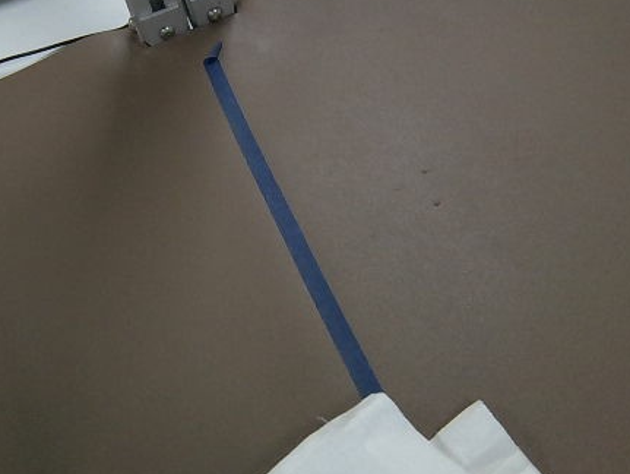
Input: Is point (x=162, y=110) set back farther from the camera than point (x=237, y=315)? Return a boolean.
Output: True
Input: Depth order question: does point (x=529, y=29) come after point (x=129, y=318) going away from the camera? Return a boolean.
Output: True
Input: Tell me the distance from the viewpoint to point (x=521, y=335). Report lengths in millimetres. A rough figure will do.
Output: 309 millimeters
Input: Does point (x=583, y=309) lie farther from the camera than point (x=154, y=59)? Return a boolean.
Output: False
